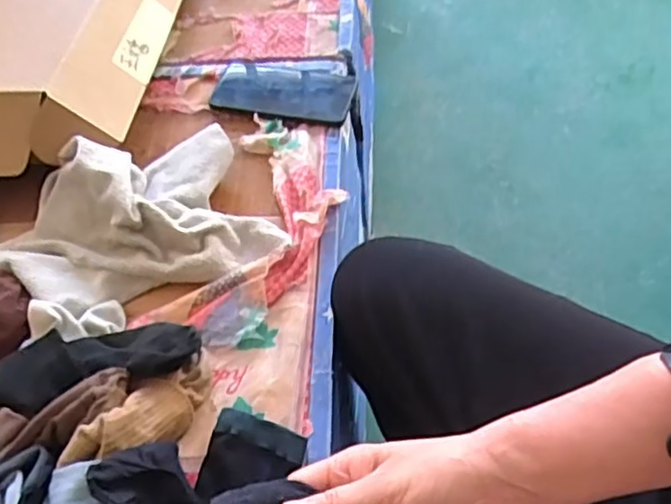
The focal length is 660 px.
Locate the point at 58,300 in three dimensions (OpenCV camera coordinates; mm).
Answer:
(-250, 45, 610)

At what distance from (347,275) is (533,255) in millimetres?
781

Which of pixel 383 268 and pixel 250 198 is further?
pixel 250 198

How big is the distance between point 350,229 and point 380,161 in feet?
2.05

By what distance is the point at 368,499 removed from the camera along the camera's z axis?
35.5 cm

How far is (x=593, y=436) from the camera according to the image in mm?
361

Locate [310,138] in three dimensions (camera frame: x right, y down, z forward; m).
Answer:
(-0.026, -0.127, 0.752)

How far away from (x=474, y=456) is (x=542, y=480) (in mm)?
41

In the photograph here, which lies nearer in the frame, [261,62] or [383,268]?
[383,268]

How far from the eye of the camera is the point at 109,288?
62.9cm

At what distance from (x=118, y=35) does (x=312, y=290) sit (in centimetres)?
38.6

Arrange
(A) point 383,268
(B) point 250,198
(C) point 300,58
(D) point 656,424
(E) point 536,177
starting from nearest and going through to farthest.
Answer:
1. (D) point 656,424
2. (A) point 383,268
3. (B) point 250,198
4. (C) point 300,58
5. (E) point 536,177

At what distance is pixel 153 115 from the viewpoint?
2.624ft

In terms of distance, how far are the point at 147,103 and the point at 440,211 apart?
0.69m

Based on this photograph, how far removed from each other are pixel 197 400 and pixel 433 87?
3.816 ft

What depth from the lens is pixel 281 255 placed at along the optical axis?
620 mm

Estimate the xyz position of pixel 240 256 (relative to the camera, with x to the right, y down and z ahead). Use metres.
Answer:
(-0.091, 0.006, 0.649)

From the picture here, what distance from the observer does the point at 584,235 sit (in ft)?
4.17

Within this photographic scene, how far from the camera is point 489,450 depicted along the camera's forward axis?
36.5 cm

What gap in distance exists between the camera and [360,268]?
23.24 inches

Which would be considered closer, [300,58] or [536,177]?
[300,58]

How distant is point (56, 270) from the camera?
63.4 cm

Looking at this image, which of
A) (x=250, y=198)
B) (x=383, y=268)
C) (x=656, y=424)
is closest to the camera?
(x=656, y=424)
